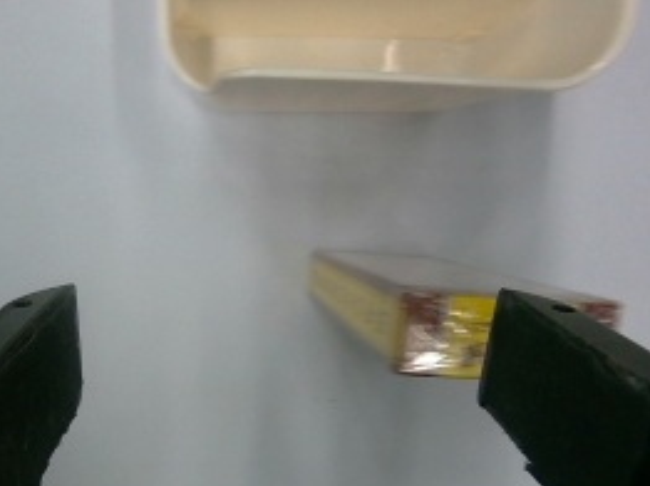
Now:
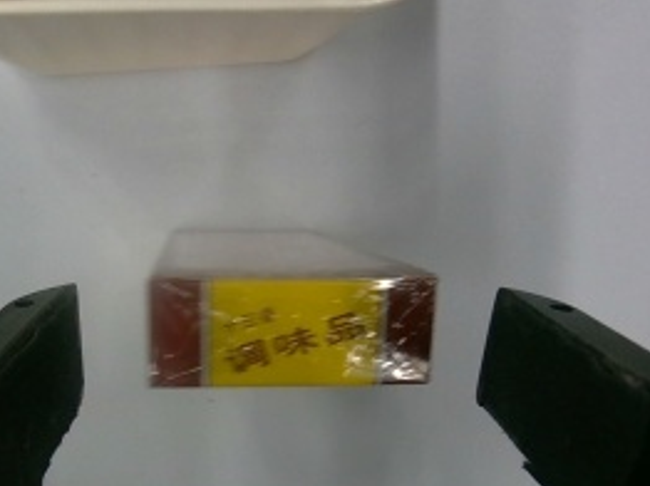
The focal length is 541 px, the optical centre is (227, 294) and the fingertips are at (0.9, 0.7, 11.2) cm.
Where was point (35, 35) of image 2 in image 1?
[264, 89]
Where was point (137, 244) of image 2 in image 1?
[281, 260]
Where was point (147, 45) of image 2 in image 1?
[338, 99]
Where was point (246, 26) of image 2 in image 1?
[436, 93]
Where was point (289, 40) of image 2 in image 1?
[448, 103]
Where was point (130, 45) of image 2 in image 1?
[325, 98]
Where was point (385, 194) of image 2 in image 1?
[497, 229]
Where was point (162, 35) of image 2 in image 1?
[361, 94]
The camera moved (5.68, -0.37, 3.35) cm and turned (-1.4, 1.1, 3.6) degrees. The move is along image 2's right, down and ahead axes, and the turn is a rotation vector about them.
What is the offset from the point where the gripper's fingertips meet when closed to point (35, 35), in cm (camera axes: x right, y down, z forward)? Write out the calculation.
Match in image 1: (264, 89)
Lens distortion: small
Without the rotation = (264, 89) rotated by (1.4, -1.1, -3.6) degrees = (240, 72)
Disparity in x = 240 - 35 = 205 px
Pixels from centre = 240 - 227 = 13 px
Depth = (focal length * move right - pixels from centre * move ahead) / disparity = (541 * 5.68 - 13 * 3.35) / 205 = (3072.88 - 43.55) / 205 = 3029.33 / 205 = 14.8 cm
Right of the camera = (x - centre x) * depth / focal length = (35 - 227) * 14.8 / 541 = -5.3 cm
Down from the camera = (y - centre y) * depth / focal length = (35 - 294) * 14.8 / 541 = -7.1 cm
Offset = (right, down, depth) - fingertips = (-5.3, -7.1, 14.8) - (0.9, 0.7, 11.2) = (-6.2, -7.8, 3.6) cm
Is that point where the fingertips would close? no
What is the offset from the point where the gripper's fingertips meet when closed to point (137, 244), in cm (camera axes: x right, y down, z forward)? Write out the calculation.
Match in image 1: (281, 260)
Lens distortion: small
Without the rotation = (281, 260) rotated by (1.4, -1.1, -3.6) degrees = (268, 244)
Disparity in x = 268 - 137 = 131 px
Pixels from centre = 268 - 227 = 41 px
Depth = (focal length * move right - pixels from centre * move ahead) / disparity = (541 * 5.68 - 41 * 3.35) / 131 = (3072.88 - 137.35) / 131 = 2935.53 / 131 = 22.4 cm
Right of the camera = (x - centre x) * depth / focal length = (137 - 227) * 22.4 / 541 = -3.7 cm
Down from the camera = (y - centre y) * depth / focal length = (244 - 294) * 22.4 / 541 = -2.1 cm
Offset = (right, down, depth) - fingertips = (-3.7, -2.1, 22.4) - (0.9, 0.7, 11.2) = (-4.6, -2.8, 11.2) cm
Is that point where the fingertips would close? no
